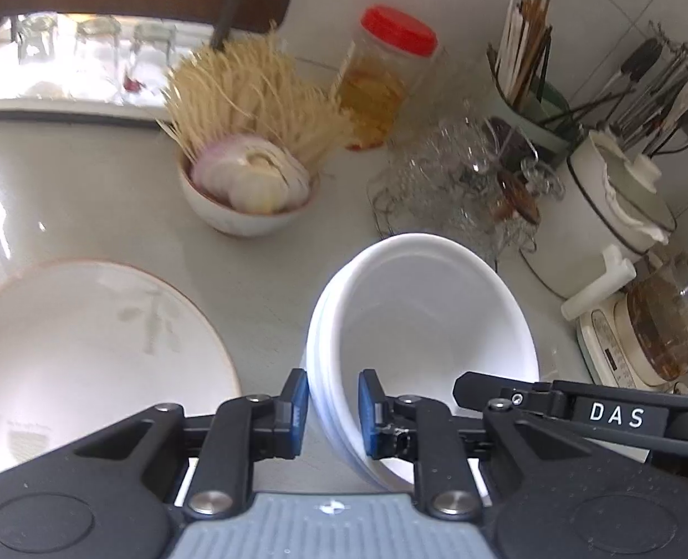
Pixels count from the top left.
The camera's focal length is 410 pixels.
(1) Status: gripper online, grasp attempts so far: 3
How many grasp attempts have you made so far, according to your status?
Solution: 3 attempts
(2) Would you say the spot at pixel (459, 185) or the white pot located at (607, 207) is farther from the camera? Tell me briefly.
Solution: Looks like the white pot located at (607, 207).
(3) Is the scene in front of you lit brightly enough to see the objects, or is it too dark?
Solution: Bright enough to see
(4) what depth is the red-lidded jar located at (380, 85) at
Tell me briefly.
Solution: Estimated at 442 millimetres.
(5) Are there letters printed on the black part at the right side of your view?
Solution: Yes, there are white letters printed on it.
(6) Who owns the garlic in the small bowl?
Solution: I can't tell who owns it from a photo.
